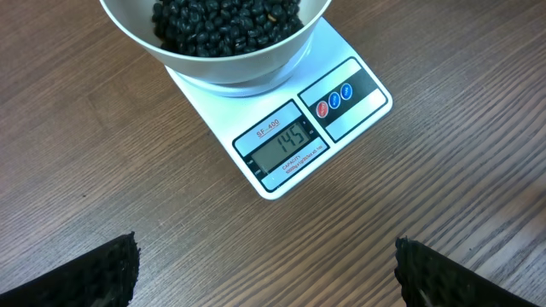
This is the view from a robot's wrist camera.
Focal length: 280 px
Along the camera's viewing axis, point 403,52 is 288 millimetres out.
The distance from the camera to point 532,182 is 258 millimetres.
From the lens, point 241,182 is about 253 millimetres away.
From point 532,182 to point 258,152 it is 259 millimetres.
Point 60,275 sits 64 millimetres from the camera.
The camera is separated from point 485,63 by 287 millimetres.
